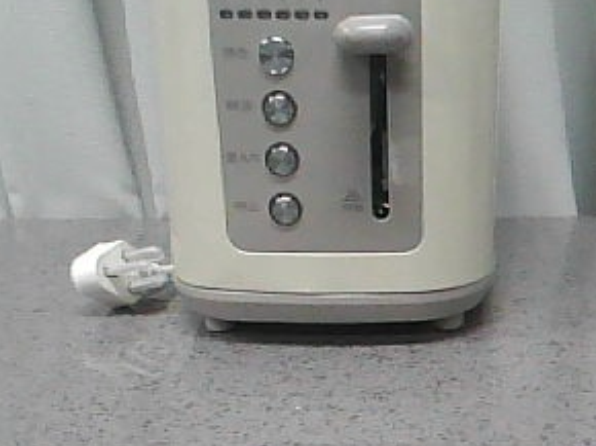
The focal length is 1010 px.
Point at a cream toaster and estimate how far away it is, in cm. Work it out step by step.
Location: (325, 109)
Endpoints: (161, 121), (494, 121)
Apparent size = 494 − 161 = 333 px
Actual size ≈ 14.0 cm
Depth = focal length × actual size ÷ apparent size = 1010 × 14.0 ÷ 333 = 42.5 cm
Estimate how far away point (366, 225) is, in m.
0.43
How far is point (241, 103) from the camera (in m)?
0.41
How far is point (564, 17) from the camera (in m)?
0.65
